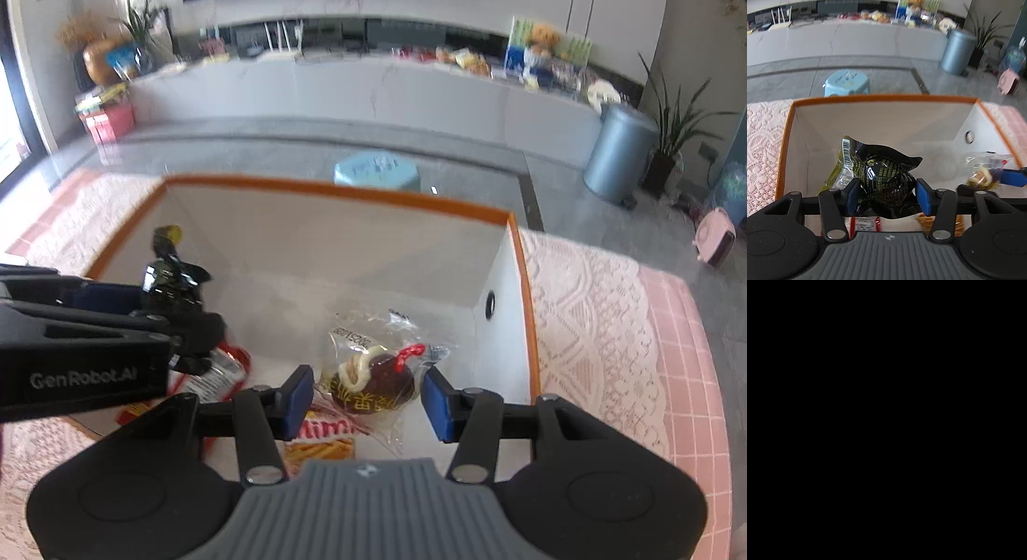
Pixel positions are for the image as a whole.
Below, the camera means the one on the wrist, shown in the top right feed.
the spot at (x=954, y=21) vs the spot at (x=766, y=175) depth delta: 121.0 cm
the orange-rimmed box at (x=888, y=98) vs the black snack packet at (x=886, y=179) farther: the orange-rimmed box
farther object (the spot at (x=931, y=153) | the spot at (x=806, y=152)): the spot at (x=931, y=153)
